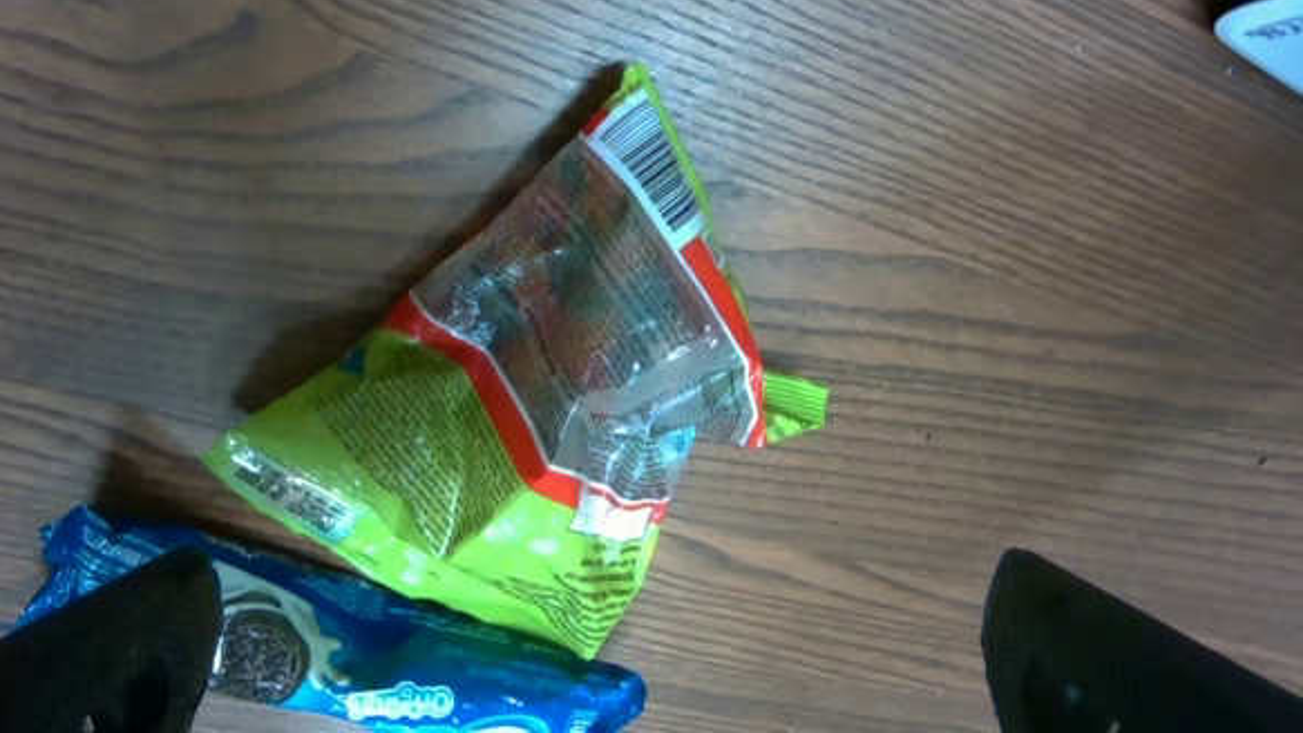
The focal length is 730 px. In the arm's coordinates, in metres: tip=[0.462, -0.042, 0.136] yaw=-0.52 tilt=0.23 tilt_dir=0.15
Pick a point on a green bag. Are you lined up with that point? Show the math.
Green bag: pixel (541, 396)
Spot straight below the gripper: (515, 334)
Gap right in the picture ≈ 0.007 m
Gap up in the picture ≈ -0.016 m
Picture right, in the arm's axes = (cos(yaw), sin(yaw)) = (cos(-0.52), sin(-0.52)) = (0.868, -0.497)
Picture up, in the arm's axes = (-sin(yaw), cos(yaw)) = (0.497, 0.868)
Move = gap right × picture right + gap up × picture up = 0.007 × (0.868, -0.497) + (-0.016) × (0.497, 0.868) = (-0.002, -0.017) m
New position = tip + move = (0.462, -0.042) + (-0.002, -0.017) = (0.460, -0.059) m
Distance to move = √((-0.002)² + (-0.017)²) = 0.017 m
Lined up (within 0.02 m)? 0.017 < 0.02, so yes
